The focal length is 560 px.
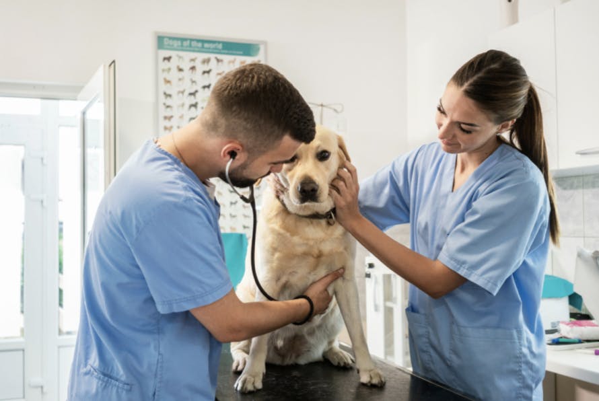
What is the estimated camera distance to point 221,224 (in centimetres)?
334

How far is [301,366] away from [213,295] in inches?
24.7

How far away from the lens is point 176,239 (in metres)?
0.94

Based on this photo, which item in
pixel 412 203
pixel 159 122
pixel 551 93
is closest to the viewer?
pixel 412 203

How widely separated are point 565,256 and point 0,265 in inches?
146

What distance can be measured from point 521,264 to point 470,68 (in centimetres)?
46

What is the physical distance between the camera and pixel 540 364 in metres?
1.28

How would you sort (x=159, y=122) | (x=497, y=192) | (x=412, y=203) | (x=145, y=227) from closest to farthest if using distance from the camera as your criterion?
(x=145, y=227) < (x=497, y=192) < (x=412, y=203) < (x=159, y=122)

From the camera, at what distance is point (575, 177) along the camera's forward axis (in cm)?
254

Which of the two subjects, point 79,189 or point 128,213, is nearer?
point 128,213

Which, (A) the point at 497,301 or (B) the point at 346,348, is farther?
(B) the point at 346,348

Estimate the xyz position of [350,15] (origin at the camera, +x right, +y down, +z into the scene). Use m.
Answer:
(0.34, -1.24, 3.77)

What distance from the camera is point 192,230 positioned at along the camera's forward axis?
0.95m

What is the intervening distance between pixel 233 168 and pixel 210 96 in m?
0.14

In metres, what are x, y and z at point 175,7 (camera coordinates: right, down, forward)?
(-0.74, -1.16, 3.35)

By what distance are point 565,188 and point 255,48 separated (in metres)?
1.97

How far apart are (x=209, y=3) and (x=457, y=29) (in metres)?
1.51

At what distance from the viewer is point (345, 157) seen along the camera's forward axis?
1.58 metres

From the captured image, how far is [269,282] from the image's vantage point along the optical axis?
1434 mm

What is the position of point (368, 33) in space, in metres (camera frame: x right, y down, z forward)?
(0.47, -1.14, 3.82)

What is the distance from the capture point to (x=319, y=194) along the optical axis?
1.46 meters

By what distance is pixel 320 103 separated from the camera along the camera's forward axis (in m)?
3.67

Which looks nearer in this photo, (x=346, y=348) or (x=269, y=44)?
(x=346, y=348)
